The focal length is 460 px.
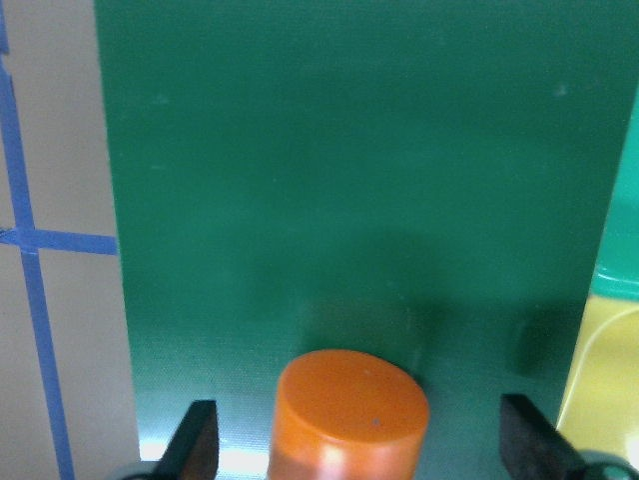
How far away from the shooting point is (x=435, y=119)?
13.0 cm

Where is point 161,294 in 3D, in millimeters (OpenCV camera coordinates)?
(-54, 18, 155)

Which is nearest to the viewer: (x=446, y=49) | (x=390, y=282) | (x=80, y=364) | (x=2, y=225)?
(x=446, y=49)

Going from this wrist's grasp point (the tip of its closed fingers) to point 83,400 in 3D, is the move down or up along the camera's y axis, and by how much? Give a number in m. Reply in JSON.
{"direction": "down", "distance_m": 0.035}

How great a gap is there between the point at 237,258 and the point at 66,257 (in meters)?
0.138

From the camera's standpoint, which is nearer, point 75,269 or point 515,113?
point 515,113

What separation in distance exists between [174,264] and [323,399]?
64mm

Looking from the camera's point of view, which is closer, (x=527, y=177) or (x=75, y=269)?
(x=527, y=177)

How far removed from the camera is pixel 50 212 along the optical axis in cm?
23.2

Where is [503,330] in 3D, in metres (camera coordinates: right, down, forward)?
(0.058, 0.029, 0.147)

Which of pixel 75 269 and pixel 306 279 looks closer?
pixel 306 279

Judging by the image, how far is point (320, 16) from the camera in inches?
4.92

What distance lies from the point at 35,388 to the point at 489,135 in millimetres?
279

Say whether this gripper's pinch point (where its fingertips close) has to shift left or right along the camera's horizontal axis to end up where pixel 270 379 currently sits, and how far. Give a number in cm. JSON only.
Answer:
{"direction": "left", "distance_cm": 3.0}

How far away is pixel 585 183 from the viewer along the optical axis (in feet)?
0.428

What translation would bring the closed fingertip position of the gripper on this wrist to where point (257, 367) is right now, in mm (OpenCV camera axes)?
(-34, -14, 1)

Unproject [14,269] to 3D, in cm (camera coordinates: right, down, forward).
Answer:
(-16.2, 1.6, 24.4)

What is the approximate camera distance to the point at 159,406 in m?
0.170

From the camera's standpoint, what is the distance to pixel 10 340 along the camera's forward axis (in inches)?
10.22

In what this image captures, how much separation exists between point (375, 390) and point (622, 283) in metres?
0.108

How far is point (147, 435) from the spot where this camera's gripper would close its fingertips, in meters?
0.080

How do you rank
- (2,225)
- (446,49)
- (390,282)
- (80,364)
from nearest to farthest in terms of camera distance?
(446,49) < (390,282) < (2,225) < (80,364)

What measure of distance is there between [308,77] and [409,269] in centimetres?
6.4

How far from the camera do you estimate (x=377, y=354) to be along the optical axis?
0.508ft

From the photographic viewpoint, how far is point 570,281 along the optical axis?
140mm

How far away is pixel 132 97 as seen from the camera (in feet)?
0.445

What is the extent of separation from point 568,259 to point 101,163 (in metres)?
0.201
